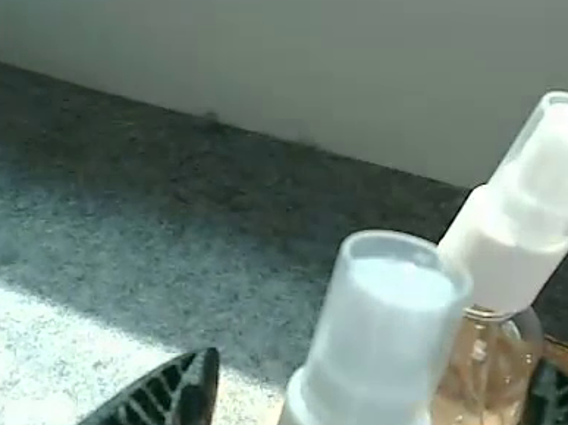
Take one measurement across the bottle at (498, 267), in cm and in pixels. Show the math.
True size ≈ 2.2 cm
Opposite edges: (439, 243), (542, 286)
Size in the image = √((542 − 439)² + (286 − 243)²) = 112 px
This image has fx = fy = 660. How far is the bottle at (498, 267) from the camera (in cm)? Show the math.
Distance from the camera = focal length × true size ÷ size in the image = 660 × 2.2 ÷ 112 = 13.0 cm
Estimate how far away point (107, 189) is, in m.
0.342
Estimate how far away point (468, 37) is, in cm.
31.3
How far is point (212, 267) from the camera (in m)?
0.300
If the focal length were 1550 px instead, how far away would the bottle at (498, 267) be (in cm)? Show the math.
Distance from the camera = focal length × true size ÷ size in the image = 1550 × 2.2 ÷ 112 = 30.4 cm
